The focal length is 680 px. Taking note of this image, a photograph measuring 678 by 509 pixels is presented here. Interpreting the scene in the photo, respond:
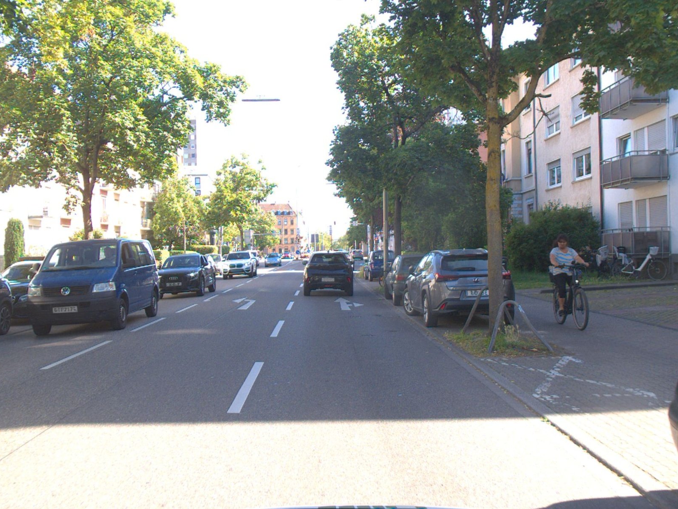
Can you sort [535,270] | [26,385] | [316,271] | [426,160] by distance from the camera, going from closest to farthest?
1. [26,385]
2. [426,160]
3. [316,271]
4. [535,270]

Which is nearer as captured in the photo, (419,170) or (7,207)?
(419,170)

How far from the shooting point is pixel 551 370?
884 cm

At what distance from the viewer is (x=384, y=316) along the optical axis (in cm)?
1640

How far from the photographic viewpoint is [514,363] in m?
9.35

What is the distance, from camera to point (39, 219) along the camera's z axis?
45.8 metres

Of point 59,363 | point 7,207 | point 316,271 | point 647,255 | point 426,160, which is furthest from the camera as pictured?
point 7,207

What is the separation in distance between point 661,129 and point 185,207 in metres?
24.8

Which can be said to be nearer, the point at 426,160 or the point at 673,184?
the point at 426,160

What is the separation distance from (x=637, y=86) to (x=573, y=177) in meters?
27.0

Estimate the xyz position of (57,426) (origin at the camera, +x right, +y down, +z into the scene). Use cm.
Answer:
(-251, 146, 610)

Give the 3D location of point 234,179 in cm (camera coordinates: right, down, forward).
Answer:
(-1042, -716, 6837)

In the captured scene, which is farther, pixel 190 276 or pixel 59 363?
pixel 190 276

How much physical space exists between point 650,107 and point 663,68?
18.7 metres

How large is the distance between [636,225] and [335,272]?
11637 mm

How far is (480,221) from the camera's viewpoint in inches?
997

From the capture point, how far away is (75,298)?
14.0 meters

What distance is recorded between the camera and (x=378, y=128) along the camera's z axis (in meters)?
25.6

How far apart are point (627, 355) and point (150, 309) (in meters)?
11.8

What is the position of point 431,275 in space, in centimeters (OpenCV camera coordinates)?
(191, 40, 1413)

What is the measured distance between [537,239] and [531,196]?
11231 mm

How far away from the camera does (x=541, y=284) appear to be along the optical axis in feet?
83.5

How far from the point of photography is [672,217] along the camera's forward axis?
25652mm
